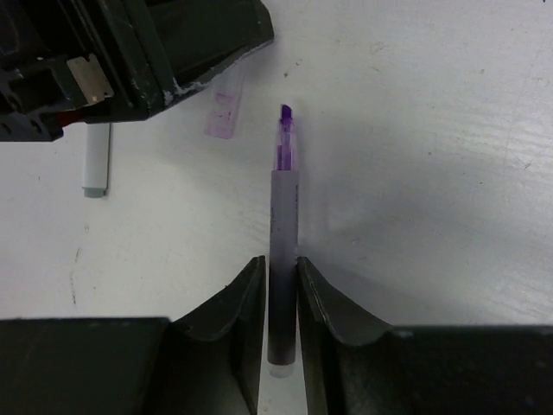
<question>Say the depth of the pen at (282, 245).</question>
<answer>0.130 meters</answer>
<question>need width of the pen at (282, 245)</question>
<answer>0.010 meters</answer>
<question>Looking at this picture, how long is the pen at (282, 245)?</question>
<answer>0.111 meters</answer>
